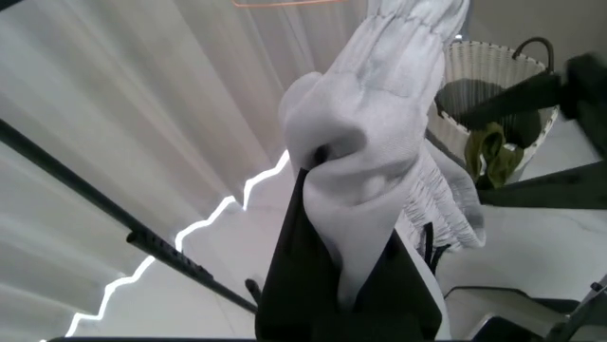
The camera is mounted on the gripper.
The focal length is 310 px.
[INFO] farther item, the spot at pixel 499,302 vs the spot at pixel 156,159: spot at pixel 156,159
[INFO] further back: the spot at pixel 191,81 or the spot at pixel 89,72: spot at pixel 191,81
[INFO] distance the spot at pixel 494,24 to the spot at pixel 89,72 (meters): 1.72
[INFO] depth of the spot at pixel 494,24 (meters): 1.48
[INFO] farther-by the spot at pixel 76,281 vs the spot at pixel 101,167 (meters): 0.17
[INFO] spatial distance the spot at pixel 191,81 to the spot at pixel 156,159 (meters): 0.34
